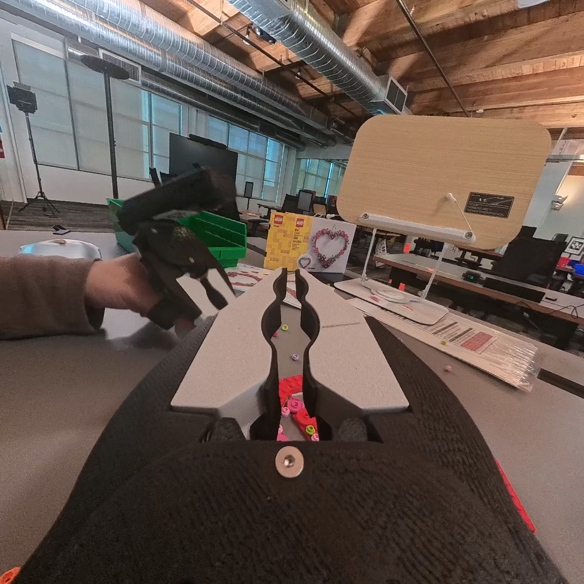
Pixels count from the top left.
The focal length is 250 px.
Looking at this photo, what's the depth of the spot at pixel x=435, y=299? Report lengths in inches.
129.2 inches

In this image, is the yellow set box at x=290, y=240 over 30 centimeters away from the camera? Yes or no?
Yes

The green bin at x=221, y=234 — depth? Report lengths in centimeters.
62.4 centimeters

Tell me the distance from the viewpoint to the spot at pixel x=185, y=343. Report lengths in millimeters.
84 millimeters

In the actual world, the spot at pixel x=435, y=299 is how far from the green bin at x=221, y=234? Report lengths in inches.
133.8 inches

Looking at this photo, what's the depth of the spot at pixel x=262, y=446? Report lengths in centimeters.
5.3 centimeters

